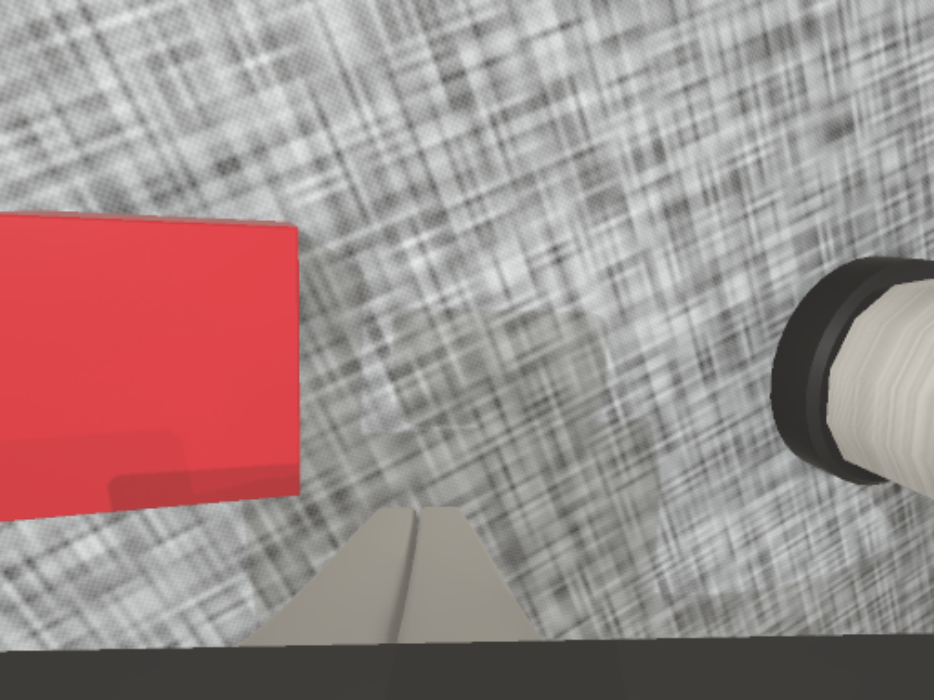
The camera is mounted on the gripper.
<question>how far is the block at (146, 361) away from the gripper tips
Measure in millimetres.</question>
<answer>59</answer>
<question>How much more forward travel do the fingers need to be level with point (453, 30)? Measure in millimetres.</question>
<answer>98</answer>
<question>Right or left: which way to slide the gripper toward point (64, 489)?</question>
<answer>left</answer>
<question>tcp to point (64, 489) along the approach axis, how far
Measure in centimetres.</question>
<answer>0.8</answer>
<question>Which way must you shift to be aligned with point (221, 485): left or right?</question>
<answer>left</answer>
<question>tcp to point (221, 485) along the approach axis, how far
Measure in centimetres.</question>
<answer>1.6</answer>
